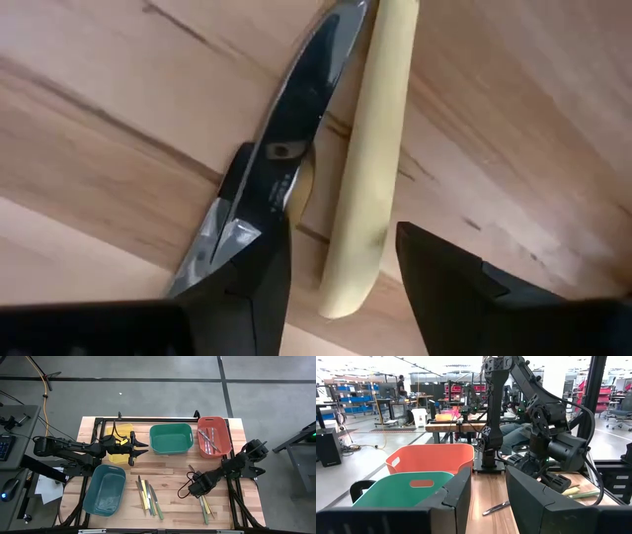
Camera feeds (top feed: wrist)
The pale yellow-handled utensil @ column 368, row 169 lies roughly 0.9 in from the fingertips.
